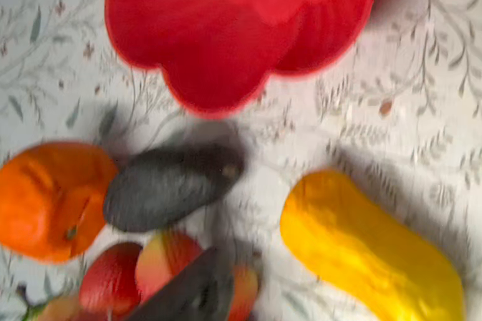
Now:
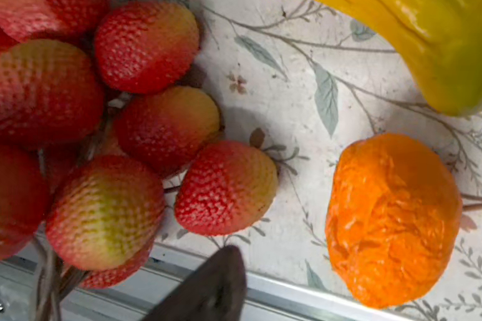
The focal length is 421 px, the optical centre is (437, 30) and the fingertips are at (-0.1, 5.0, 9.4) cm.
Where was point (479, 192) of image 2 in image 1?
out of view
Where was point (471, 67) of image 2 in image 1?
out of view
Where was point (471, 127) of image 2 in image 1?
out of view
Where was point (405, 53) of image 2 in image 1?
out of view
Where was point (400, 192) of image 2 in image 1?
out of view
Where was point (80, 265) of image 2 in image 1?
out of view
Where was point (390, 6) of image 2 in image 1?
[383, 308]
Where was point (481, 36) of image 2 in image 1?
out of view
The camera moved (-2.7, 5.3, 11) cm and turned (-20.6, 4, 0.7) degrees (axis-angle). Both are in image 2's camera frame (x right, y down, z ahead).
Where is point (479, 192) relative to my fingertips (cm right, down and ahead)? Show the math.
Match in image 1: out of view, so can't triangulate
Depth ≈ 17.2 cm
Right of the camera ≈ 1.8 cm
Down from the camera ≈ 6.2 cm
Offset = (right, down, depth) − fingertips = (1.8, 6.2, 17.2) − (-0.1, 5.0, 9.4) = (1.9, 1.2, 7.8) cm
Between the fingers? no
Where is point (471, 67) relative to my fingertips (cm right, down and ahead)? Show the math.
Match in image 1: out of view, so can't triangulate
Depth ≈ 11.8 cm
Right of the camera = (x − centre x) × depth ÷ focal length = (471 − 437) × 11.8 ÷ 421 = 1.0 cm
Down from the camera = (y − centre y) × depth ÷ focal length = (67 − 30) × 11.8 ÷ 421 = 1.0 cm
Offset = (right, down, depth) − fingertips = (1.0, 1.0, 11.8) − (-0.1, 5.0, 9.4) = (1.1, -4.0, 2.4) cm
Between the fingers? no
